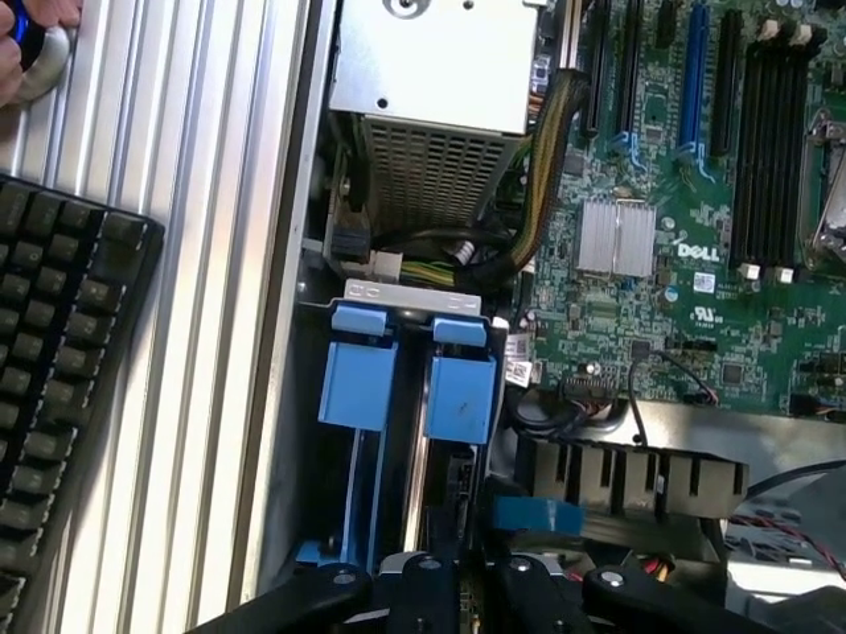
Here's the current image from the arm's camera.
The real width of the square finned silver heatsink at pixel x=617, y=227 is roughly 0.044 m.
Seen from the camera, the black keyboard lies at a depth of 0.286 m.
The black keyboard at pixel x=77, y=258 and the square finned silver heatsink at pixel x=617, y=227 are 0.308 m apart.
